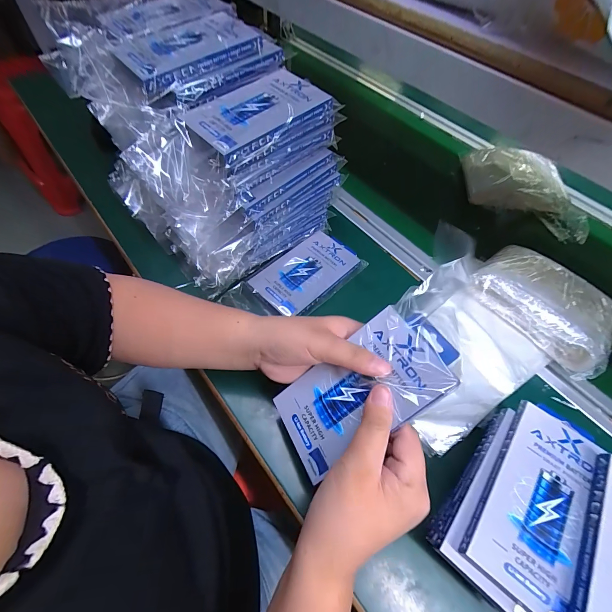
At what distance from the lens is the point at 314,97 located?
1.016ft

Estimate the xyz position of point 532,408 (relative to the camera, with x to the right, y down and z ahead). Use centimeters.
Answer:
(19.7, 8.9, 26.2)

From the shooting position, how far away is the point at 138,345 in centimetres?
29.3

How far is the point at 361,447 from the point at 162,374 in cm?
36.8

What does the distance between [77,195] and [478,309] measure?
1.738 metres

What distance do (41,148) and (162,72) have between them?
1470mm

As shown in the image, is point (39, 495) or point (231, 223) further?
point (231, 223)

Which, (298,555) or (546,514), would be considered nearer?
(298,555)

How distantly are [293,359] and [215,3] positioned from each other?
1.432 ft

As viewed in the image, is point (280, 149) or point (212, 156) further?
point (280, 149)

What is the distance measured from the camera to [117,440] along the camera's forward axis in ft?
0.685

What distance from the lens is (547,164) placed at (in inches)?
20.02

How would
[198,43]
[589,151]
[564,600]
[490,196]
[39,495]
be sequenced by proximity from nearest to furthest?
[39,495] < [564,600] < [589,151] < [198,43] < [490,196]

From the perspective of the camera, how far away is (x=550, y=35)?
251 millimetres

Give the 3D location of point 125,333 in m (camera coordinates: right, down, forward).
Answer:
(-0.176, 0.027, 0.294)

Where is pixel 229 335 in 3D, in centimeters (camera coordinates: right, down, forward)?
(-6.8, 2.6, 26.8)

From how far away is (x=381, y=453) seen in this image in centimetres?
20.5

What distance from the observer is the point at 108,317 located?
28.8 cm

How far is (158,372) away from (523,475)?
0.464m

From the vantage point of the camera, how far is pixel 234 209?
29.6cm

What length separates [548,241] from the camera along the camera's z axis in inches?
20.26

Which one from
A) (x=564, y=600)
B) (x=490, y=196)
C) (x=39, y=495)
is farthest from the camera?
(x=490, y=196)

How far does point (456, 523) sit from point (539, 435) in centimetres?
9.9
